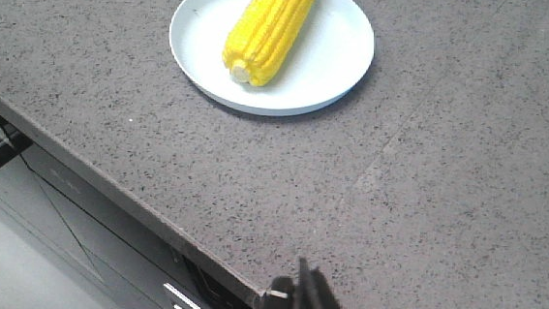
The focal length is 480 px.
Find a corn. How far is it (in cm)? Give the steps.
Position in the image: (259, 42)
Opposite edges: (249, 4), (298, 30)
Apparent size = √((298 − 249)² + (30 − 4)²) = 55 px
Physical size ≈ 4.7 cm
Distance = focal length × physical size / apparent size = 480 × 4.7 / 55 = 41.0 cm
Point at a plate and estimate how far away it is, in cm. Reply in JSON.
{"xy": [328, 59], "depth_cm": 44.2}
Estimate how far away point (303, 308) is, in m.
0.095
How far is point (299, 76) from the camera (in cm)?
42.6
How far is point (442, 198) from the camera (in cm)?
37.1
